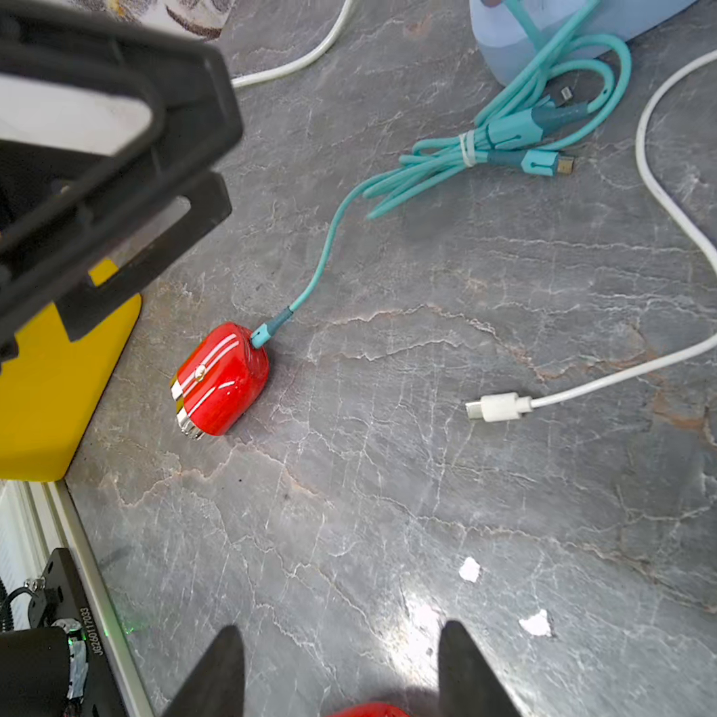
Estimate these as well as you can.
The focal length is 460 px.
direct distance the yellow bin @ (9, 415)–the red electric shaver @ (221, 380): 10.0 inches
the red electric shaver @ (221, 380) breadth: 2.7 inches
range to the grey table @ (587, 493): 6.5 inches
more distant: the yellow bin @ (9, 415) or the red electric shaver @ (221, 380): the yellow bin
